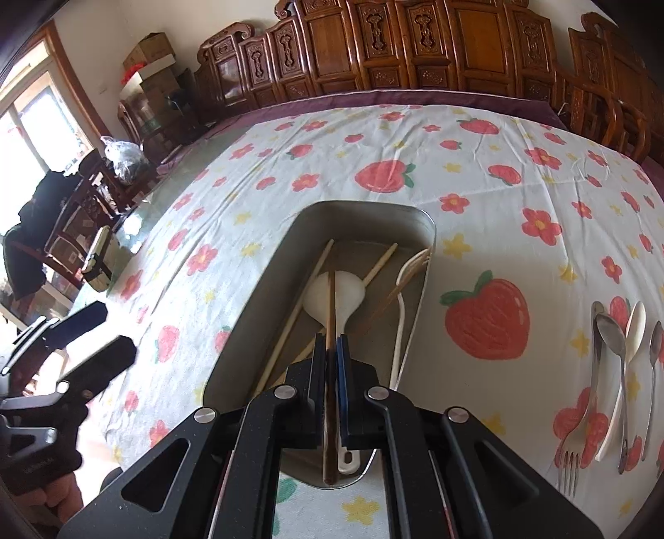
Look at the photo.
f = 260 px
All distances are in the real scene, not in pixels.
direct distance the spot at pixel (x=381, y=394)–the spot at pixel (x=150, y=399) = 0.284 metres
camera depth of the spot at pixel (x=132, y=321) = 0.302 metres
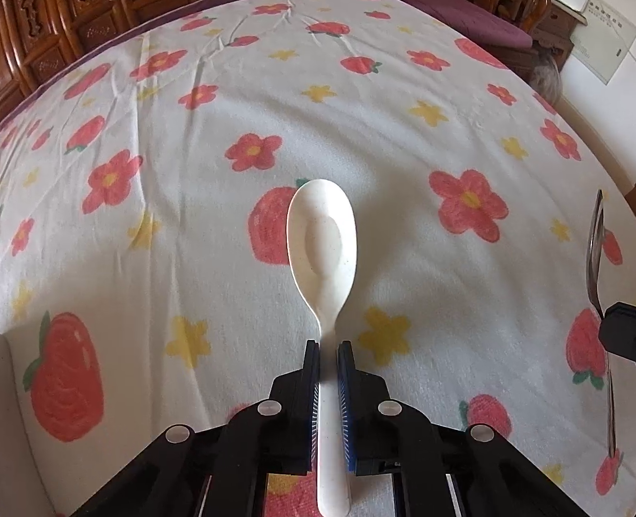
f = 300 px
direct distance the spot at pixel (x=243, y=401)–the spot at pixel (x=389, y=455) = 0.076 metres
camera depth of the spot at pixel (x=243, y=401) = 0.118 metres
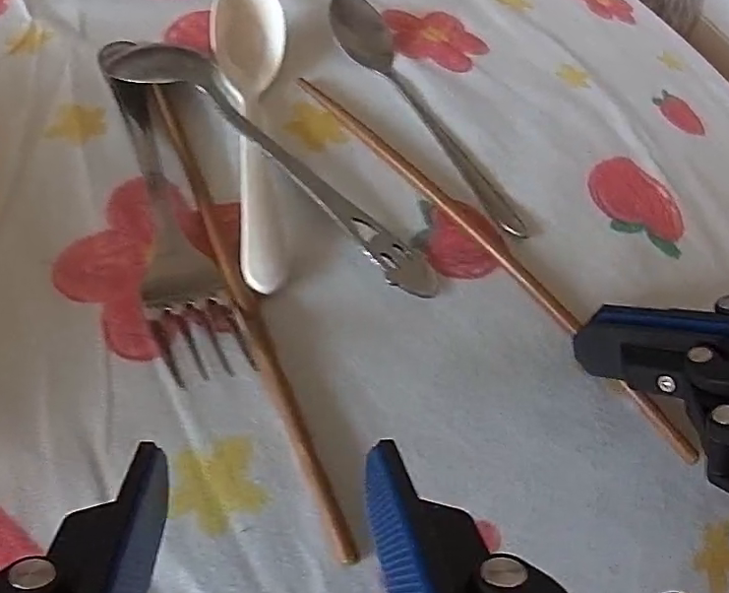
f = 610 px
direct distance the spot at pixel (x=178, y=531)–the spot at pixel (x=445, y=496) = 0.072 metres
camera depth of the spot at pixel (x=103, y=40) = 0.238 metres
